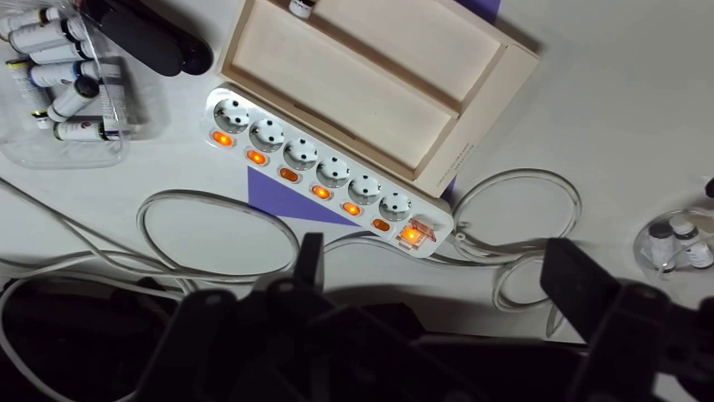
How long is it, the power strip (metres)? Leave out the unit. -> 0.313
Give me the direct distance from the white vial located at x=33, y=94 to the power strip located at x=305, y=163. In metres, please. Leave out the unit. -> 0.320
